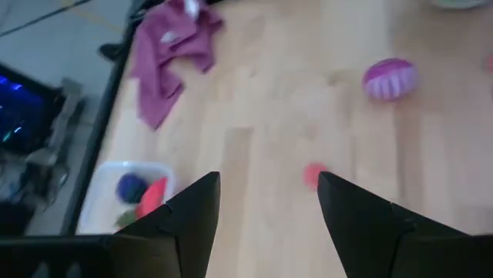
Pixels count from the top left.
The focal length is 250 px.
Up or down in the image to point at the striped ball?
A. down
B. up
B
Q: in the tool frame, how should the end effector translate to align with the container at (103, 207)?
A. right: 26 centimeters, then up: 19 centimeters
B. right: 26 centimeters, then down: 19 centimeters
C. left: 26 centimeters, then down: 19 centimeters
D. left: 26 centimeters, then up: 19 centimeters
C
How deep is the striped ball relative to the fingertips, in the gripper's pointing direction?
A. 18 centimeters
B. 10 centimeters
A
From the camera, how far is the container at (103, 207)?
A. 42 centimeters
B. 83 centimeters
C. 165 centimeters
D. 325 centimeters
A
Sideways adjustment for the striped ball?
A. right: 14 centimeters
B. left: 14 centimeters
A
